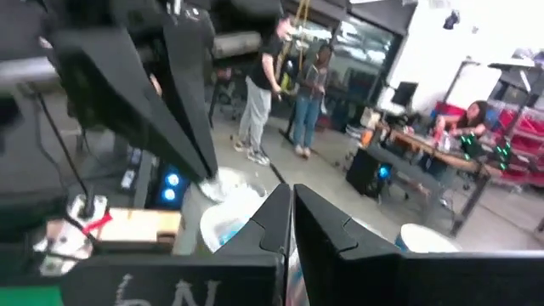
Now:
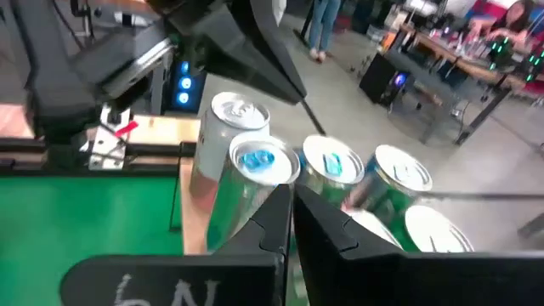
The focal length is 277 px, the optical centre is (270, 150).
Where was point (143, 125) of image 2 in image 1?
[119, 219]
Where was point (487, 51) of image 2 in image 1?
[458, 143]
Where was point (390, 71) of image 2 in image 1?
[373, 164]
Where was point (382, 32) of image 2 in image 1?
[360, 130]
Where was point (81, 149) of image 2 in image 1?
[35, 248]
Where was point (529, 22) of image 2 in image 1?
[487, 119]
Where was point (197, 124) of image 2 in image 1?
[178, 217]
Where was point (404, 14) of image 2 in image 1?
[377, 114]
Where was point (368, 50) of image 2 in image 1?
[350, 146]
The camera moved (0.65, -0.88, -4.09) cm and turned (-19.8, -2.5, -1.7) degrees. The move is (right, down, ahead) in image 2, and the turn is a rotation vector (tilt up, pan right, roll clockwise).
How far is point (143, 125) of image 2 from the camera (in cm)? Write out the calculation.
In image 1: (119, 219)
Lens distortion: small
Corrected for the turn = (119, 219) rotated by (19.8, 2.5, 1.7) degrees = (137, 117)
Disparity in y = 117 − 125 = -8 px, too small to triangulate
Estimated depth ≈ 59.0 cm
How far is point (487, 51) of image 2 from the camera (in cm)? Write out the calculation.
In image 1: (458, 143)
Lens distortion: small
Corrected for the turn = (458, 143) rotated by (19.8, 2.5, 1.7) degrees = (492, 47)
Disparity in x = 492 − 487 = 5 px, too small to triangulate
Estimated depth ≈ 260.6 cm
